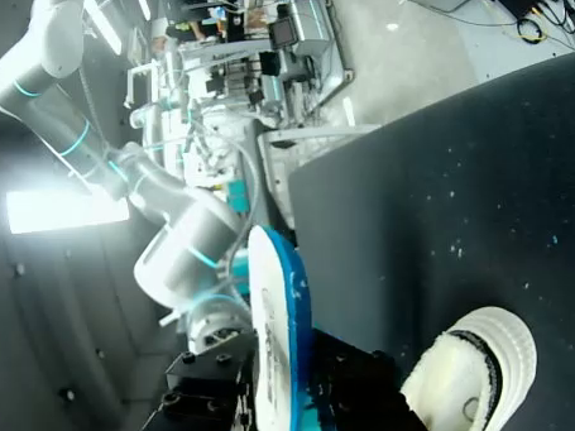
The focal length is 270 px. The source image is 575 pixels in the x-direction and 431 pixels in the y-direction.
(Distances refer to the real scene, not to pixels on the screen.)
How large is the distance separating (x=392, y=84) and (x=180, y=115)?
139.2 cm

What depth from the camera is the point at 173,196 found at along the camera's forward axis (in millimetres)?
396

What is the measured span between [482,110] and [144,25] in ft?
17.991

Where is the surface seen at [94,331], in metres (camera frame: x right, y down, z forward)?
(-2.504, 1.449, 2.540)

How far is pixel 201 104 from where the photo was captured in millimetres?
3318

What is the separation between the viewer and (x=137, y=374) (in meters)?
3.224

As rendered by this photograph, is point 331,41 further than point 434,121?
Yes

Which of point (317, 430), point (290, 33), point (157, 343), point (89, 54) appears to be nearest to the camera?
point (317, 430)

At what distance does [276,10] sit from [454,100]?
7.131 feet

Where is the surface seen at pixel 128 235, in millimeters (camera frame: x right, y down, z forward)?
(-2683, 297, 3935)

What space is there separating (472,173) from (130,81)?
7.271 feet

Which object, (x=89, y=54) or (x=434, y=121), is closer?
(x=434, y=121)

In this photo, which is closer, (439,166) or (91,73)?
(439,166)

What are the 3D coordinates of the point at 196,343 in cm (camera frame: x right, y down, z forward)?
(-11.4, 15.8, 29.2)

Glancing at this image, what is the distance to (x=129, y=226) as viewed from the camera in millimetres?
3992

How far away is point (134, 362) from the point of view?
3295mm

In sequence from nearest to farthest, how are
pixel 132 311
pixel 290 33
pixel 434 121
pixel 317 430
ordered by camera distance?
pixel 434 121 < pixel 317 430 < pixel 290 33 < pixel 132 311

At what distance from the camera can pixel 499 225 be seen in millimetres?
129

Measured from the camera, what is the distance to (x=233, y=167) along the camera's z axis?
348.1 centimetres

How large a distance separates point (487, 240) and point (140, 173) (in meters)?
0.570

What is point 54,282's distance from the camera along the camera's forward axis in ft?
6.616

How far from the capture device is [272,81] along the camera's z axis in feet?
9.654

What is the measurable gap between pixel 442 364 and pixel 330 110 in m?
2.116
